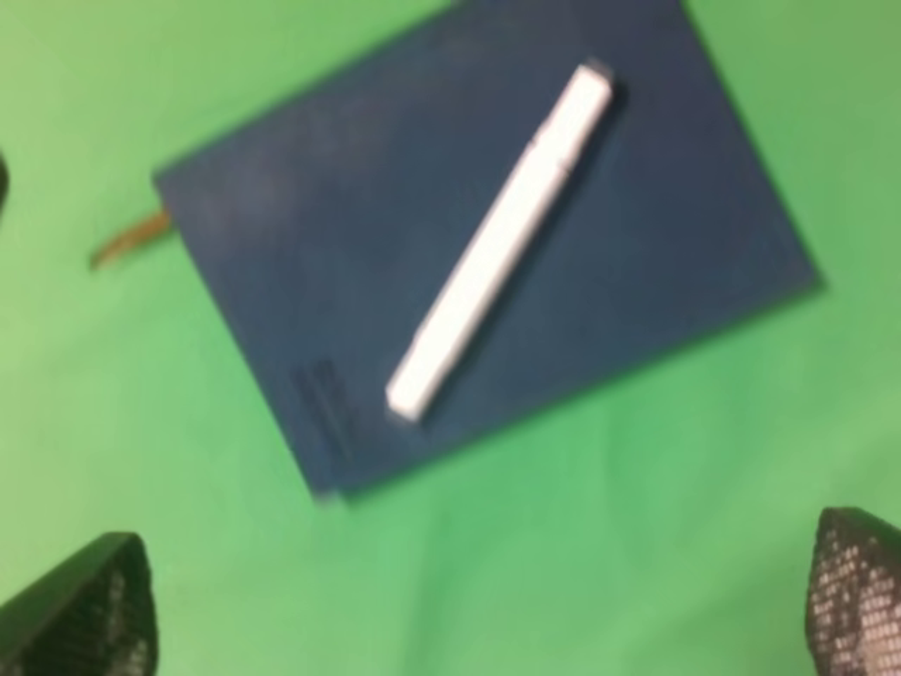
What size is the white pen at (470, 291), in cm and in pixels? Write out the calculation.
Physical size ≈ 15.1 cm
Endpoints: (397, 414), (602, 71)
Apparent size = sqrt((602 - 397)^2 + (414 - 71)^2) = 400 px
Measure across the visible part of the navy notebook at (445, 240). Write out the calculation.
Physical size ≈ 21.3 cm
Endpoints: (239, 344), (728, 98)
Apparent size = sqrt((728 - 239)^2 + (344 - 98)^2) = 547 px
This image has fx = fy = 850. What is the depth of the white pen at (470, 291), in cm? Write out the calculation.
Distance from the camera = focal length * physical size / apparent size = 850 * 15.1 / 400 = 32.1 cm
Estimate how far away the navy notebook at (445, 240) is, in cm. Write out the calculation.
Distance from the camera = focal length * physical size / apparent size = 850 * 21.3 / 547 = 33.1 cm
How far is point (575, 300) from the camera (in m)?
0.32
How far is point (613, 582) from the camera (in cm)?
33.8
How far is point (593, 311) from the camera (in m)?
0.31
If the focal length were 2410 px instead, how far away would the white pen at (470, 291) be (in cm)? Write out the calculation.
Distance from the camera = focal length * physical size / apparent size = 2410 * 15.1 / 400 = 91.0 cm
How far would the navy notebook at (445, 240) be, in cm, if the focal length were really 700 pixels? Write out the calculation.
Distance from the camera = focal length * physical size / apparent size = 700 * 21.3 / 547 = 27.3 cm
